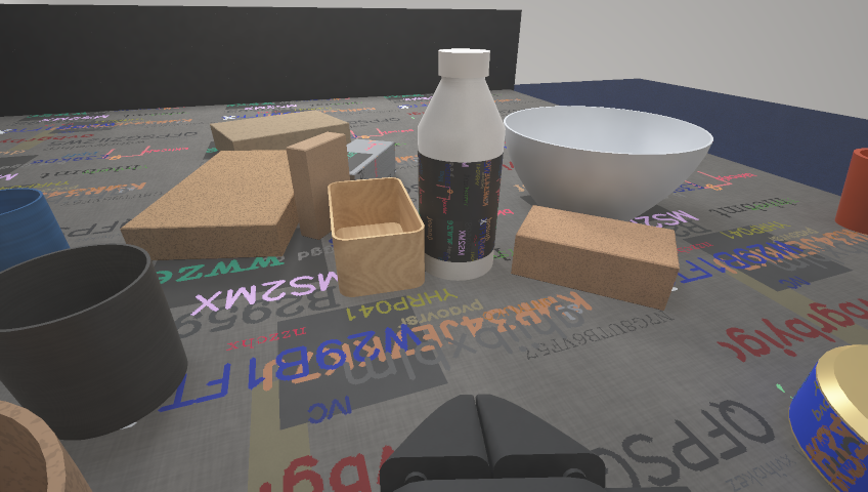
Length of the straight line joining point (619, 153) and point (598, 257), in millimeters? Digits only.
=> 80
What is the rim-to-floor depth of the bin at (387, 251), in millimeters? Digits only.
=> 41
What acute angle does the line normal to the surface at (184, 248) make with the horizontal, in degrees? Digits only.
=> 0
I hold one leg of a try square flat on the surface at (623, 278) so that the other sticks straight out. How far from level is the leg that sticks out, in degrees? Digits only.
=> 0
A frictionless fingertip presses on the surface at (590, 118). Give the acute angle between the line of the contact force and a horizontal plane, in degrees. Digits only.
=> 12
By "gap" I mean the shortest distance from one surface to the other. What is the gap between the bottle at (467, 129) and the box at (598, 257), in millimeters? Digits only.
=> 15
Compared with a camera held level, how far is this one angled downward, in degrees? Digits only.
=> 30
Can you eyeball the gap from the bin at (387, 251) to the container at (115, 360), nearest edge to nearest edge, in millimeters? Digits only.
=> 91
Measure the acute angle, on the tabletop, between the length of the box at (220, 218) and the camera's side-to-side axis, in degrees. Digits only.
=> 86
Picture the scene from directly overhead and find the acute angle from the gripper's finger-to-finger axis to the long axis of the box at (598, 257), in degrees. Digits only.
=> 24
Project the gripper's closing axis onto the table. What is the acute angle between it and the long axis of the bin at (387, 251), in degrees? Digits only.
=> 75
